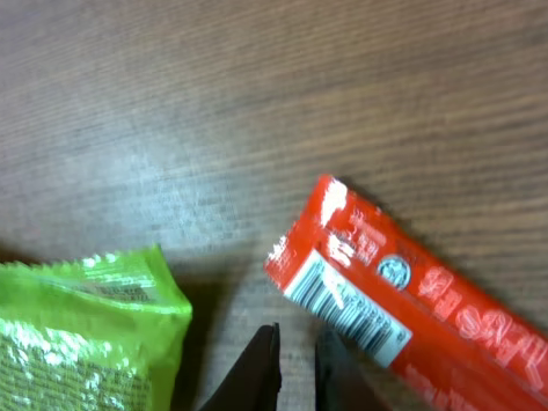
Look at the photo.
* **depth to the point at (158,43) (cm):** 13.0
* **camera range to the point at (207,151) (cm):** 12.0
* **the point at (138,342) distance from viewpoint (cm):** 10.6
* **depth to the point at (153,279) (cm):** 9.9
